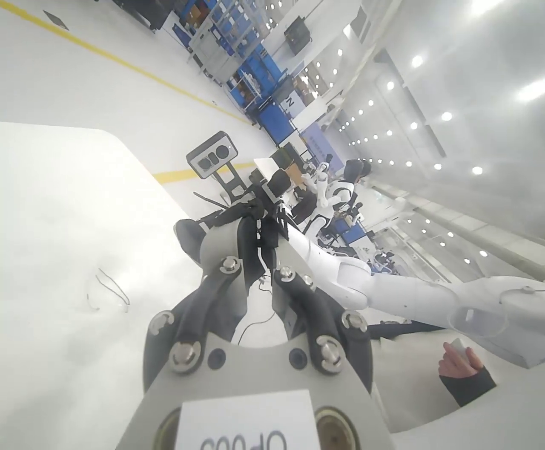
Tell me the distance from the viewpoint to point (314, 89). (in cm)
approx. 634.3 cm
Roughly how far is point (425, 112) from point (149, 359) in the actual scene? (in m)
approx. 6.902 m
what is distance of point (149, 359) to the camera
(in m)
approx. 0.063 m
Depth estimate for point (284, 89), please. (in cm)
approx. 553.2 cm
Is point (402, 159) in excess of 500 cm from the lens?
yes
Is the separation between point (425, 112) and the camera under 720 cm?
yes
